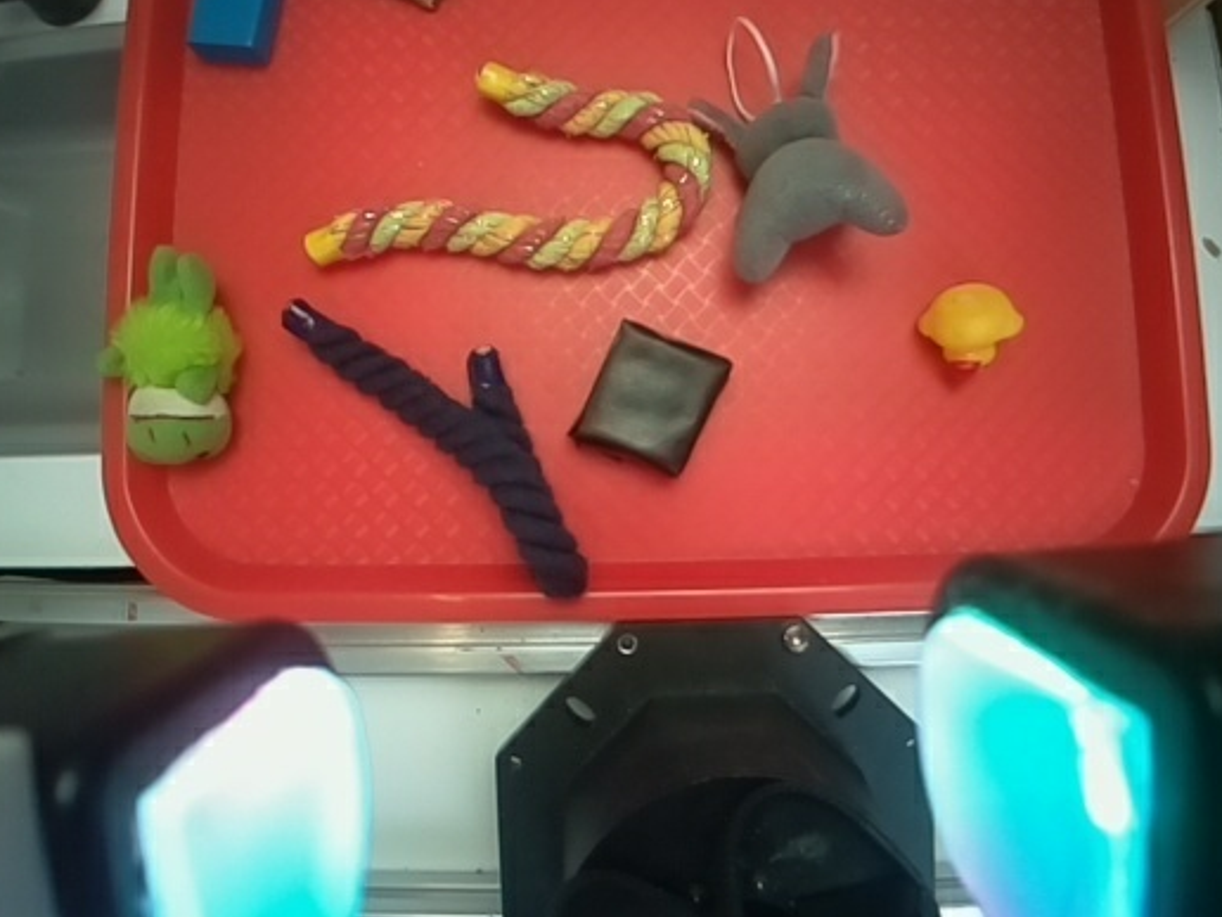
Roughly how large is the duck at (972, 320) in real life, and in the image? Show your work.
Real size: about 3.4 cm
Edge pixels: (941, 352), (1003, 290)
Size in pixels = sqrt((1003 - 941)^2 + (352 - 290)^2) = 88 px
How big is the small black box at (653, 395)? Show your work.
Real size: about 4.6 cm
Edge pixels: (626, 454), (678, 342)
Size in pixels = sqrt((678 - 626)^2 + (454 - 342)^2) = 123 px
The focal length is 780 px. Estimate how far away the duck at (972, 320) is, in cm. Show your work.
Depth = focal length * real size / size in pixels = 780 * 3.4 / 88 = 30.1 cm
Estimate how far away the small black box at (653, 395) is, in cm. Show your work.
Depth = focal length * real size / size in pixels = 780 * 4.6 / 123 = 29.2 cm
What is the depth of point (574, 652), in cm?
30.5
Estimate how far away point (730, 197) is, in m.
0.312
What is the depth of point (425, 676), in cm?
30.7
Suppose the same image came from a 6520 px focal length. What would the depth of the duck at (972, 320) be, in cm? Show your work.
Depth = focal length * real size / size in pixels = 6520 * 3.4 / 88 = 251.9 cm
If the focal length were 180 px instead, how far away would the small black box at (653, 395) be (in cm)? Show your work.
Depth = focal length * real size / size in pixels = 180 * 4.6 / 123 = 6.7 cm
